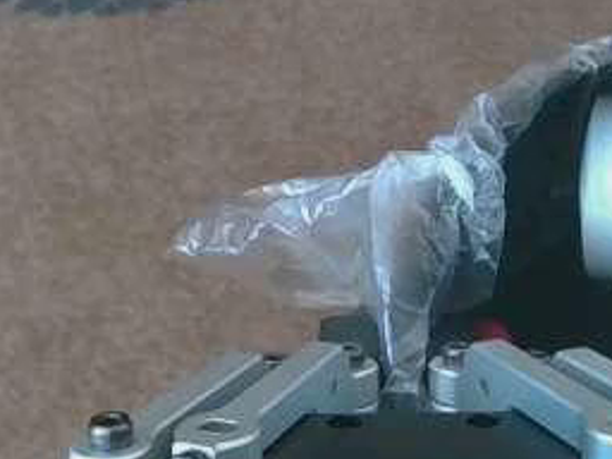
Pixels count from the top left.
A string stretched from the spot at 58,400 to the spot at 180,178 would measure 17.4 cm.
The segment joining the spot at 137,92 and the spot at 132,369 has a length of 22.3 cm.
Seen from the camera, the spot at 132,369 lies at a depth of 56.4 cm.
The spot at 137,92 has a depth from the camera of 69.2 cm.
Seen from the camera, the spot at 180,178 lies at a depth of 65.1 cm.
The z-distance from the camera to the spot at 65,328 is 57.4 cm.
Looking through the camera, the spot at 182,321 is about 58.6 cm away.
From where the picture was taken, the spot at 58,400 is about 54.8 cm away.
